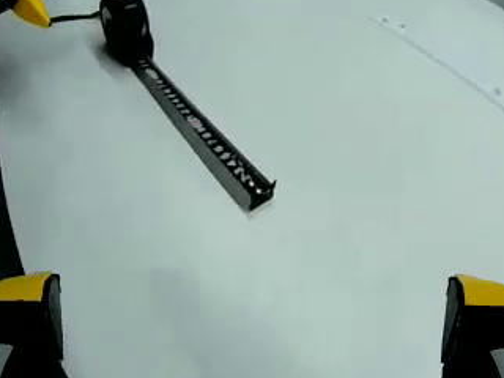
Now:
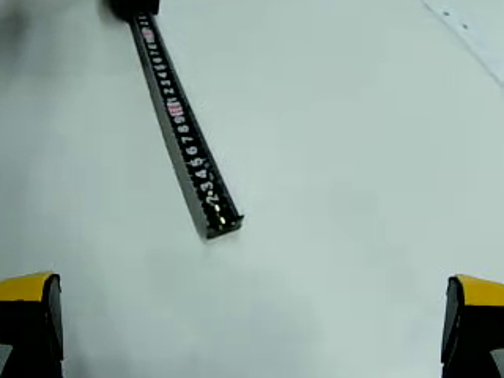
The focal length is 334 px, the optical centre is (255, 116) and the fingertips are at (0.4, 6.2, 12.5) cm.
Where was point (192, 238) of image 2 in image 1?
[234, 213]
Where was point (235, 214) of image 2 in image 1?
[267, 184]
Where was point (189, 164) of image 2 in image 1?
[220, 158]
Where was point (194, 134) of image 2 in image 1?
[217, 137]
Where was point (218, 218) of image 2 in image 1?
[254, 190]
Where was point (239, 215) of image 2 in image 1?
[271, 183]
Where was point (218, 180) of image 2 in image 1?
[246, 164]
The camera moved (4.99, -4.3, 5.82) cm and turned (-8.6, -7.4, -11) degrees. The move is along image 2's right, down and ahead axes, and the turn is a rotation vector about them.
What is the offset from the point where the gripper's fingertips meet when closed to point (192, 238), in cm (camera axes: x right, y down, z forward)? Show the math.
In image 1: (234, 213)
Lens distortion: small
With the camera's turn undone = (234, 213) rotated by (8.6, 7.4, 11) degrees = (264, 159)
Shift in y = 159 − 238 = -79 px
Pixels from centre = 159 − 116 = 43 px
Depth = (focal length × move down − pixels from centre × move ahead) / shift = (334 × (-4.3) − 43 × 5.82) / (-79) = (-1436.2 − 250.26) / (-79) = -1686.46 / (-79) = 21.3 cm
Right of the camera ≈ -4.3 cm
Down from the camera ≈ 8.3 cm
Offset = (right, down, depth) − fingertips = (-4.3, 8.3, 21.3) − (0.4, 6.2, 12.5) = (-4.7, 2.1, 8.8) cm
Would the fingertips close on that exact spot? no
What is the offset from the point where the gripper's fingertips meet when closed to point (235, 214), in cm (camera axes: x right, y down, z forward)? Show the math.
In image 1: (267, 184)
Lens distortion: small
With the camera's turn undone = (267, 184) rotated by (8.6, 7.4, 11) degrees = (301, 139)
Shift in y = 139 − 214 = -75 px
Pixels from centre = 139 − 116 = 23 px
Depth = (focal length × move down − pixels from centre × move ahead) / shift = (334 × (-4.3) − 23 × 5.82) / (-75) = (-1436.2 − 133.86) / (-75) = -1570.06 / (-75) = 20.9 cm
Right of the camera ≈ -1.3 cm
Down from the camera ≈ 6.4 cm
Offset = (right, down, depth) − fingertips = (-1.3, 6.4, 20.9) − (0.4, 6.2, 12.5) = (-1.7, 0.2, 8.4) cm
Would the fingertips close on that exact spot? no
